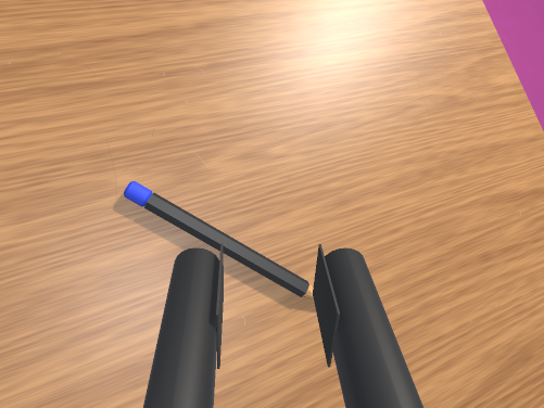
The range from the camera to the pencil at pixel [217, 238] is 158 mm.
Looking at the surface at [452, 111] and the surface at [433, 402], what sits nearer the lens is the surface at [433, 402].
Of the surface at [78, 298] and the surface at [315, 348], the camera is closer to the surface at [78, 298].
